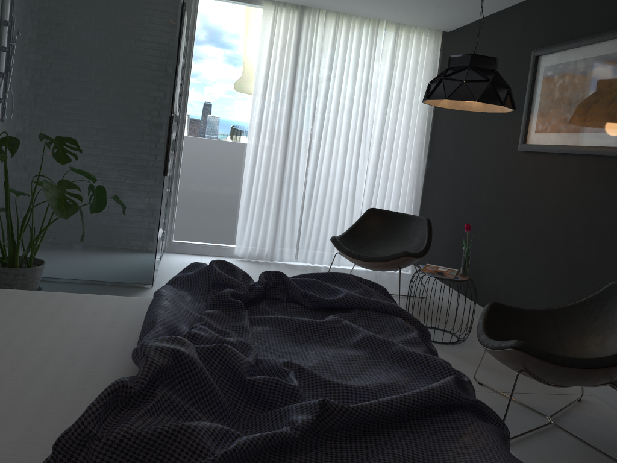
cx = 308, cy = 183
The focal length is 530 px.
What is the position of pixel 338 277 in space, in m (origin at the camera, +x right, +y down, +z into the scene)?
(0.13, 0.40, 2.28)

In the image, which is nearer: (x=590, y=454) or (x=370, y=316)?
(x=370, y=316)

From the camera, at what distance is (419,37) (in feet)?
17.4

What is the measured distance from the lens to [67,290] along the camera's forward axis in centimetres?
361

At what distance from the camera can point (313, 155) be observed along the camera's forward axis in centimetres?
526

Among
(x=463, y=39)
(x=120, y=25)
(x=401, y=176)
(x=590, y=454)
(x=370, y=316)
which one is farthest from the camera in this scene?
(x=401, y=176)

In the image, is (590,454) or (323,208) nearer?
(590,454)

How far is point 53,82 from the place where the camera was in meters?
3.67

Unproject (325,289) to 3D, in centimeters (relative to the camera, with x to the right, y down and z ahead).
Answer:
(7, 42, 213)

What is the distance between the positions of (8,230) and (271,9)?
10.1 ft

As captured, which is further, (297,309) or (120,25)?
(120,25)

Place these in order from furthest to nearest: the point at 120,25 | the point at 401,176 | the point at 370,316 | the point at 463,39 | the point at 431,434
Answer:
the point at 401,176 → the point at 463,39 → the point at 120,25 → the point at 370,316 → the point at 431,434

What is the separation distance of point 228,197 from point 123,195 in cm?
150

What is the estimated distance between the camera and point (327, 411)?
1.23 m

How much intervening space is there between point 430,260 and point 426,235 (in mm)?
712

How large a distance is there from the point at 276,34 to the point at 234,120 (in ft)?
2.99

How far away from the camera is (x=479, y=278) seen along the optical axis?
4.24m

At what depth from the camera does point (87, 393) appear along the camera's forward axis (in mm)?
1435

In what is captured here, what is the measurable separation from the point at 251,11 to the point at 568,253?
11.5ft

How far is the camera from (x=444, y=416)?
1.37 meters

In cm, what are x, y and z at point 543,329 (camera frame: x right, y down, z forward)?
(124, 77, 281)

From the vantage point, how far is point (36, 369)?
153cm

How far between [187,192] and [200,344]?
3.77m
